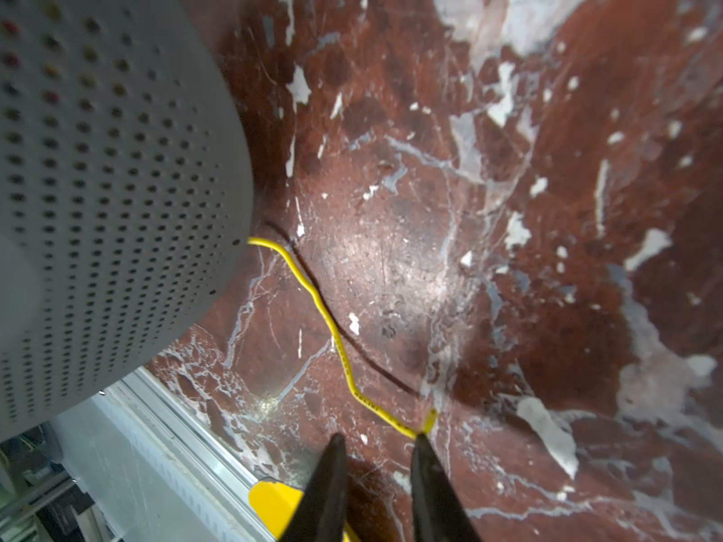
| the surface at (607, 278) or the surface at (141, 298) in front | the surface at (607, 278) |
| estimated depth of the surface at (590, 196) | 71 millimeters |
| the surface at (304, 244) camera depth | 124 millimeters |
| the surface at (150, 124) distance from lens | 70 millimeters |
